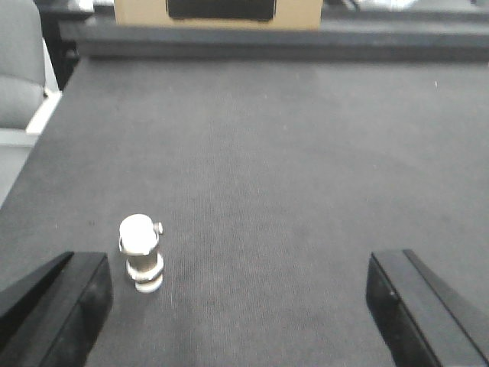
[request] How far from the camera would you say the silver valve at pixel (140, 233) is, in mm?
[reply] 382 millimetres
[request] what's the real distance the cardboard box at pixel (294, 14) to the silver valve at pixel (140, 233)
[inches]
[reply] 27.5 inches
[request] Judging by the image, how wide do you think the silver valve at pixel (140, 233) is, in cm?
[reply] 3.8 centimetres
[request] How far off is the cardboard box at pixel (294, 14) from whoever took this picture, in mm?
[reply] 886 millimetres
